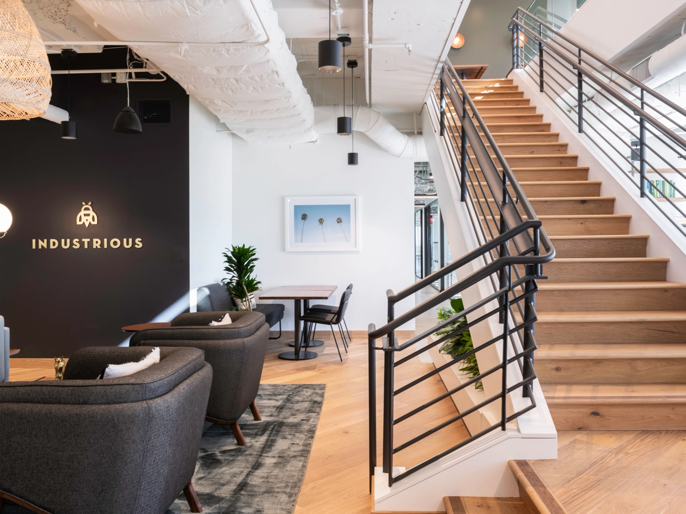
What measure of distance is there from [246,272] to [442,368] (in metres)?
4.74

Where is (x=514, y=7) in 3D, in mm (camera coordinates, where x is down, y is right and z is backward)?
(-4934, 3394, -9030)

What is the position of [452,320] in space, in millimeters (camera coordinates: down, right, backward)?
(268, 462, -1934)

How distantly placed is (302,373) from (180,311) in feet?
5.81

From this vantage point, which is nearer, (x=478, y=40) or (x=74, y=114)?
(x=74, y=114)

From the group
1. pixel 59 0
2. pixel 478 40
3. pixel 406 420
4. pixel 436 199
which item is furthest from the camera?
pixel 436 199

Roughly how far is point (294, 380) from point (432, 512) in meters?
2.96

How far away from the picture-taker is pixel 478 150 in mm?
2757

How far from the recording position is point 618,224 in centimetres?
332

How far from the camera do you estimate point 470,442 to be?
202cm

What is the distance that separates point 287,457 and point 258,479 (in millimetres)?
322

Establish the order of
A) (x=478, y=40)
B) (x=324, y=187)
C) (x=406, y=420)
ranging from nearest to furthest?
(x=406, y=420) < (x=324, y=187) < (x=478, y=40)

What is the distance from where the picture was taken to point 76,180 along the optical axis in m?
5.78

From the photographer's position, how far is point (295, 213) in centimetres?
726

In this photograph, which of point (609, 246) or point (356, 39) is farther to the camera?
point (356, 39)

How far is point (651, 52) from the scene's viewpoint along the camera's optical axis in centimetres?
503

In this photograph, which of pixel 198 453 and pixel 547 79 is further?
pixel 547 79

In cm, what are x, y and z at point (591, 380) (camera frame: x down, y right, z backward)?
(63, 127, -231)

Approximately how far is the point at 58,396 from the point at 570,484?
1.98 meters

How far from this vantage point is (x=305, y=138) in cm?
654

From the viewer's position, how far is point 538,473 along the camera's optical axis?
71.4 inches

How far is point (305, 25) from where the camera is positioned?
183 inches

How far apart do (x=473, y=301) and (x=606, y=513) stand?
1362 mm
